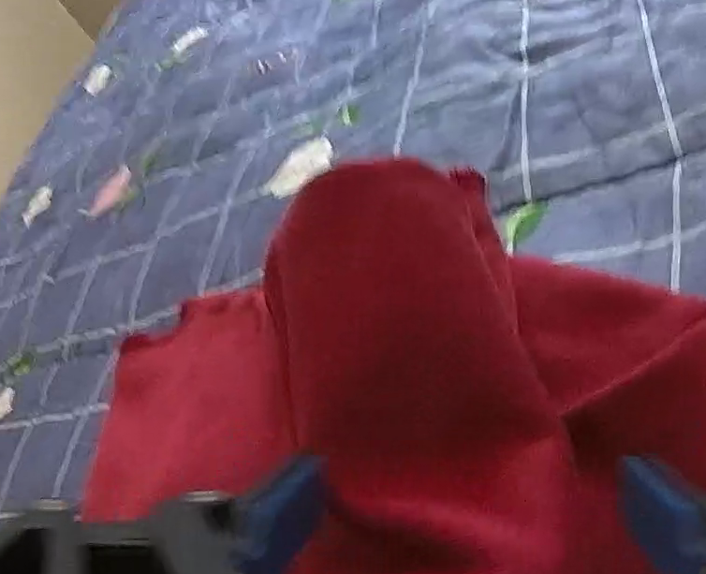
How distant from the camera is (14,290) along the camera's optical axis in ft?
1.857

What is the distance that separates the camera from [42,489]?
1.221ft

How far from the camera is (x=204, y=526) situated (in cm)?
8.9

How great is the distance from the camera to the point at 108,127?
678 millimetres

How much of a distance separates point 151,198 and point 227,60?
0.175 m

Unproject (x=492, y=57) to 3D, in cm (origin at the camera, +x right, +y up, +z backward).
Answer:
(7.3, 12.6, -36.0)

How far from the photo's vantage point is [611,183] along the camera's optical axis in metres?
0.266

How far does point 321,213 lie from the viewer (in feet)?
0.582

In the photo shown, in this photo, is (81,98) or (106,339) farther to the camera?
(81,98)

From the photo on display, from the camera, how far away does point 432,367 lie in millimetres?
163

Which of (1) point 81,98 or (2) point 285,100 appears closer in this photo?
(2) point 285,100

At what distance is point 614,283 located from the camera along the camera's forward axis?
0.213 m

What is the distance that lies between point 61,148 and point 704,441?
0.750 m

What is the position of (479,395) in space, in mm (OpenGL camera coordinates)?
(30, -26, -161)

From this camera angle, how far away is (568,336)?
0.691 feet

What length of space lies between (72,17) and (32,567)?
6.907 feet

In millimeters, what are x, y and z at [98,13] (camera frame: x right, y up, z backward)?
(-769, 785, -1833)

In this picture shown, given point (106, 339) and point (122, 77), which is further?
point (122, 77)

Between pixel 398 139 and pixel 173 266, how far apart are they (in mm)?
168

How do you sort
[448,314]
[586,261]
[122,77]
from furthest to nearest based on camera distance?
[122,77] → [586,261] → [448,314]

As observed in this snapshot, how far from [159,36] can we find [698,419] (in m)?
0.786

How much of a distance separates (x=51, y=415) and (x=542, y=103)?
34.6 cm

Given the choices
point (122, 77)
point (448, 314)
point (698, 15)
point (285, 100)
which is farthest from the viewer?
point (122, 77)
